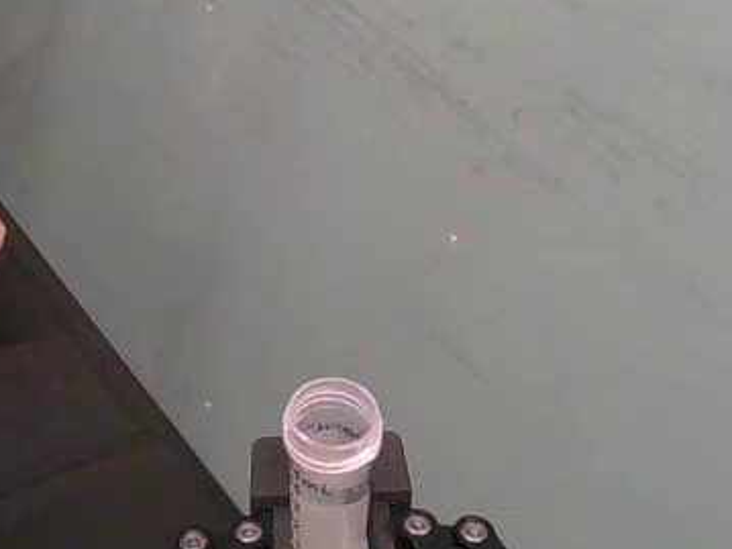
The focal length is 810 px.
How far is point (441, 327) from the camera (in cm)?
74.9
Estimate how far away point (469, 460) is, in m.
0.733
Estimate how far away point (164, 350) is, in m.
0.979
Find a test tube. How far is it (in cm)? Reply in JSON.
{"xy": [331, 413], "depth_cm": 14.8}
